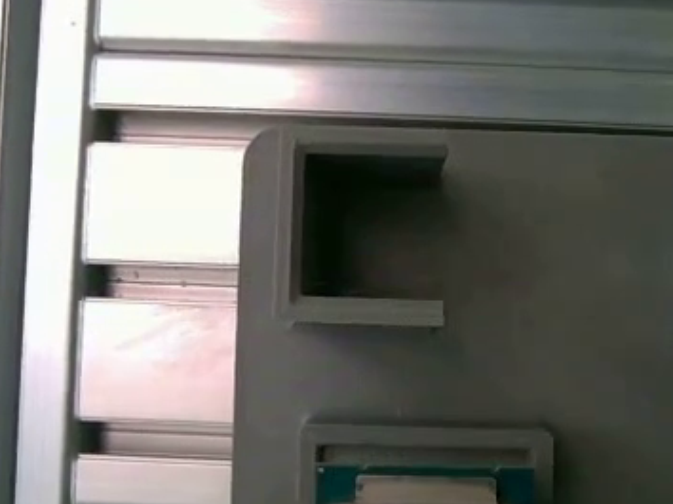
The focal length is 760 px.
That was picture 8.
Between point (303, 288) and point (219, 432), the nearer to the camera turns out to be point (303, 288).
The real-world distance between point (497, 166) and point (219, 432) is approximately 9.7 cm.
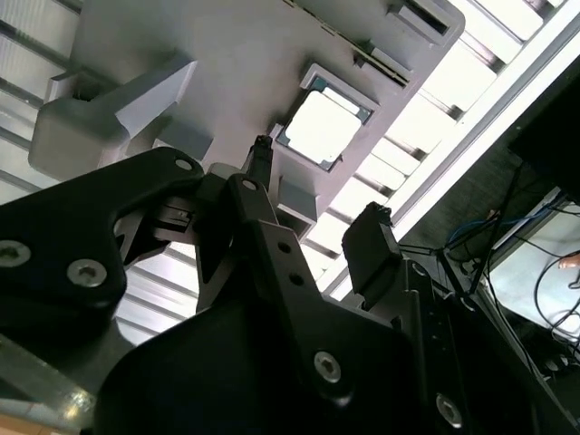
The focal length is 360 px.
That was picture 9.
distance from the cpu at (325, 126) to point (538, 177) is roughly 125.4 cm
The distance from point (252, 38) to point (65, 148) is 15.2 cm.
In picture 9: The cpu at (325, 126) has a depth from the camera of 25.2 cm.
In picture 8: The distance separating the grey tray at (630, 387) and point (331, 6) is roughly 12.2 cm.
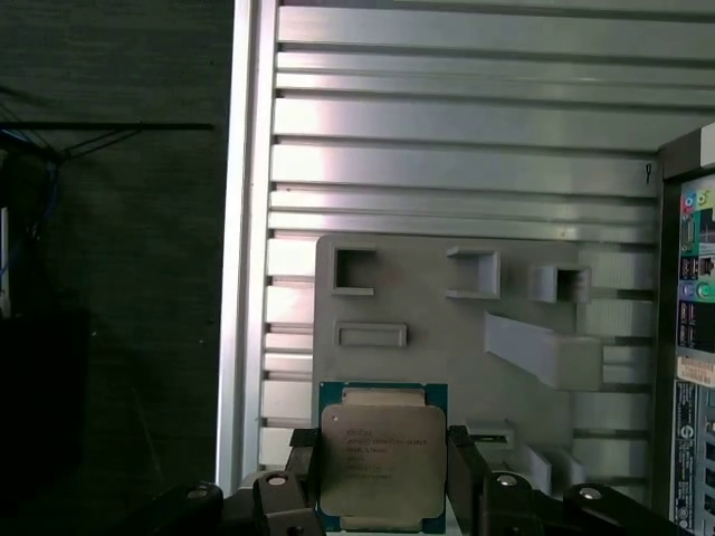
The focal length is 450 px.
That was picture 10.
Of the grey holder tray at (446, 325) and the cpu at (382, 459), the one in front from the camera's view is the cpu.
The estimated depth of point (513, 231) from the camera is 37.4 cm.
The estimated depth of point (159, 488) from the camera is 121.6 cm.
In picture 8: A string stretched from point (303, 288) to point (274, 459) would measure 5.2 cm.
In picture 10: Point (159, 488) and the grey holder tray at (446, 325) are 118.8 cm apart.
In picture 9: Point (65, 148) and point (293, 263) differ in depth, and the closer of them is point (293, 263).
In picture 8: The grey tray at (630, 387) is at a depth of 17.9 cm.
